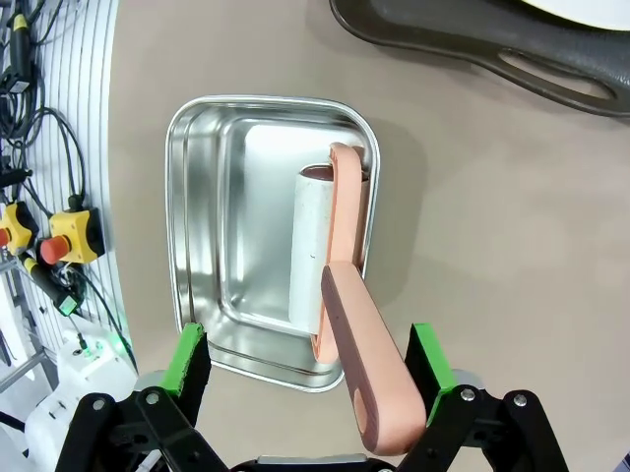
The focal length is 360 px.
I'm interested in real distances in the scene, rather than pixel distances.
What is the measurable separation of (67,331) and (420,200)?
0.738 metres

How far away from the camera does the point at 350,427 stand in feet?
0.997

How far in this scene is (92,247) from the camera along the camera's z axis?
487 millimetres

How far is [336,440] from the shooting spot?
1.032ft

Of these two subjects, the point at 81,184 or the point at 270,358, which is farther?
the point at 81,184

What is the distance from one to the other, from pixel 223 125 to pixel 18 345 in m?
0.931

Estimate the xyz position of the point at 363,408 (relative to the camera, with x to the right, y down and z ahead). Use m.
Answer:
(0.015, 0.054, 0.108)

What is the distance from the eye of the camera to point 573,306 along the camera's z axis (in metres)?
0.215

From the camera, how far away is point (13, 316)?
2.136ft

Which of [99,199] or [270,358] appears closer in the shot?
[270,358]

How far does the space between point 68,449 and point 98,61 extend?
0.543 m

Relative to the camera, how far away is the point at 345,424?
0.998ft

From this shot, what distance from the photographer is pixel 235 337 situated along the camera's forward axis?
26.8 cm

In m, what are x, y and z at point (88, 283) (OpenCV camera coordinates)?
(-0.419, 0.072, 0.560)

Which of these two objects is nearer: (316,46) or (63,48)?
(316,46)

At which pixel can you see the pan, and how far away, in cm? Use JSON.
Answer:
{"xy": [197, 196], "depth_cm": 23.7}

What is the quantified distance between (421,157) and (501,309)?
123 millimetres

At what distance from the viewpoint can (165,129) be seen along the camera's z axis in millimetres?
258
